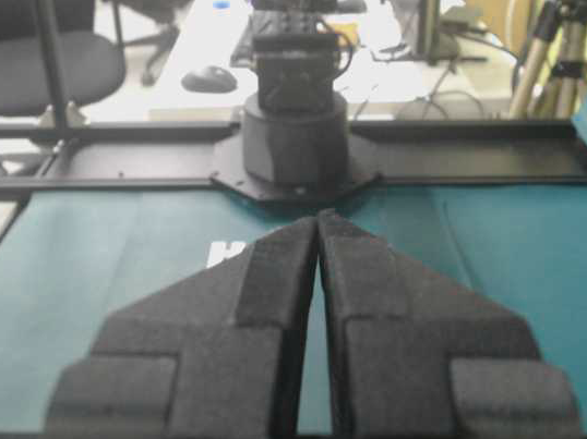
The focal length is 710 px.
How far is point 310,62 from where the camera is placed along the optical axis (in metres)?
0.687

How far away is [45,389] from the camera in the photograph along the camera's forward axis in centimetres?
53.2

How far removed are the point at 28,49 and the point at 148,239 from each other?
61.76 inches

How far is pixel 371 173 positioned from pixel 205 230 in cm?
20.3

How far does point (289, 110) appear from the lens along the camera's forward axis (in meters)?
0.733

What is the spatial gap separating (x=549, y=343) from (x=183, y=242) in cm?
35.3

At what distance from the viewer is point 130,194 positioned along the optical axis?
792 millimetres

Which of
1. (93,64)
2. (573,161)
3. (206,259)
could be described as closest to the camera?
(206,259)

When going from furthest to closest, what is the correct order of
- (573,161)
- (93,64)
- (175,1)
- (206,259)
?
1. (175,1)
2. (93,64)
3. (573,161)
4. (206,259)

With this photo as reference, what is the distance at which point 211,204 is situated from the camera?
77.6cm

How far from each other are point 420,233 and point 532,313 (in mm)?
151

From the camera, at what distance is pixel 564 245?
70.6 cm

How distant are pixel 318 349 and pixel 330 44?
0.296 meters

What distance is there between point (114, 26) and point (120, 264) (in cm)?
289.3

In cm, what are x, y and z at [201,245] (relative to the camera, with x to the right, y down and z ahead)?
(-9.1, 2.6, 70.4)

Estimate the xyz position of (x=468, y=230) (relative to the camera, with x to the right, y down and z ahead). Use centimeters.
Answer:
(18.0, 1.1, 73.0)

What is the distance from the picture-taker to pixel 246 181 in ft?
2.566

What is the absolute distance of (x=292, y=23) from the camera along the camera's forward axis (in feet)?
2.235

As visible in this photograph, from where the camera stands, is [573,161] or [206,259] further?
[573,161]

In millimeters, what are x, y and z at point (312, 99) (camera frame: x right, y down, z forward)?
(19, -122, 722)

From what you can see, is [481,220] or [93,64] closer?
[481,220]

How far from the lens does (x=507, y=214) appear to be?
759mm

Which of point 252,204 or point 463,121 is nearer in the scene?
point 252,204
